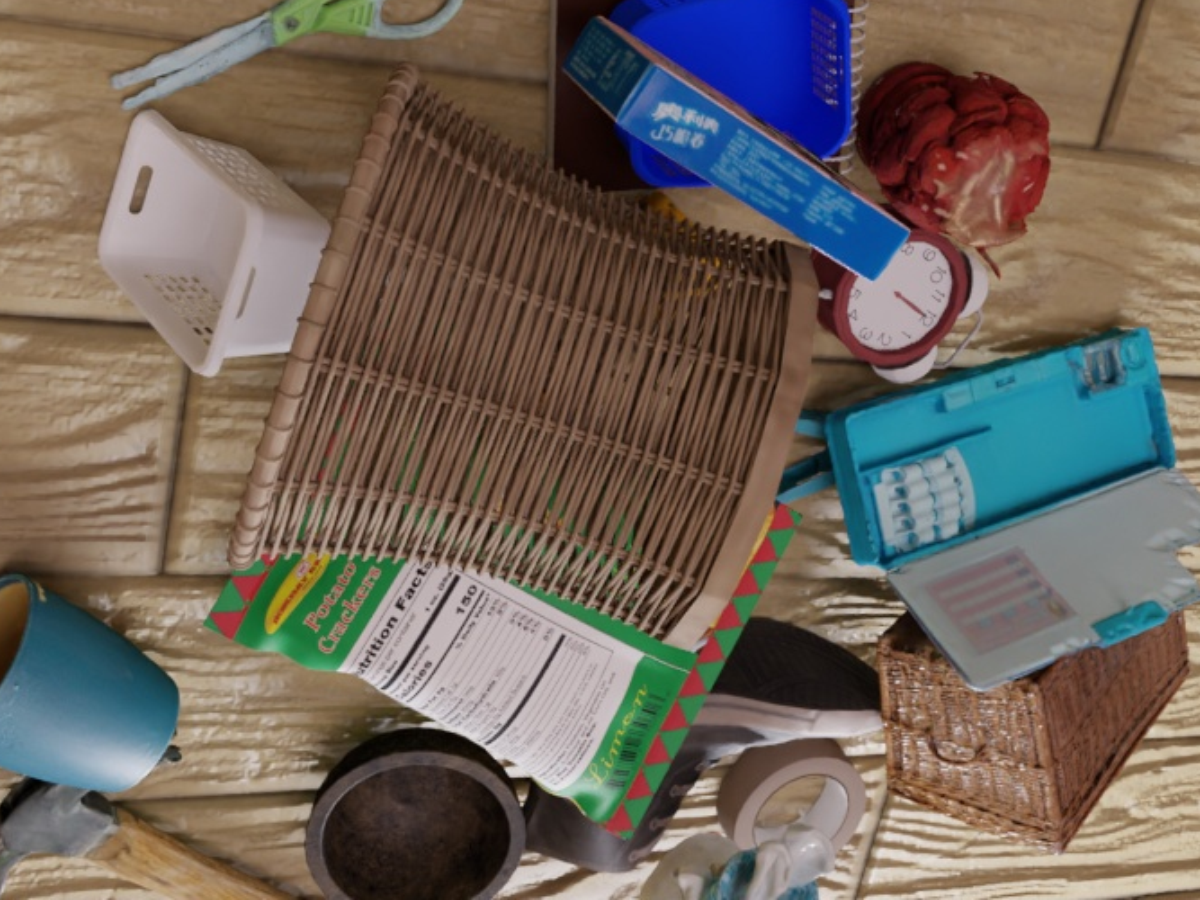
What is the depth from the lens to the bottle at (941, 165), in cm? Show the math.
Edges: (860, 96), (1042, 198)
True size across the view ≈ 11.1 cm
Size in the image = √((1042 - 860)² + (198 - 96)²) = 209 px
Focal length ≈ 1650 px
Distance from the camera = focal length · true size / size in the image = 1650 · 11.1 / 209 = 87.6 cm
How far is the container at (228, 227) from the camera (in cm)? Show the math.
Edges: (245, 149), (176, 354)
True size across the view ≈ 9.7 cm
Size in the image = √((245 - 176)² + (354 - 149)²) = 216 px
Distance from the camera = focal length · true size / size in the image = 1650 · 9.7 / 216 = 74.1 cm
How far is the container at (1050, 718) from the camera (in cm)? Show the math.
Edges: (877, 674), (1187, 674)
True size across the view ≈ 18.5 cm
Size in the image = 1187 - 877 = 310 px
Distance from the camera = focal length · true size / size in the image = 1650 · 18.5 / 310 = 98.5 cm
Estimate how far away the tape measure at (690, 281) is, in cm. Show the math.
Edges: (645, 190), (701, 300)
True size across the view ≈ 6.6 cm
Size in the image = √((701 - 645)² + (300 - 190)²) = 123 px
Distance from the camera = focal length · true size / size in the image = 1650 · 6.6 / 123 = 88.5 cm
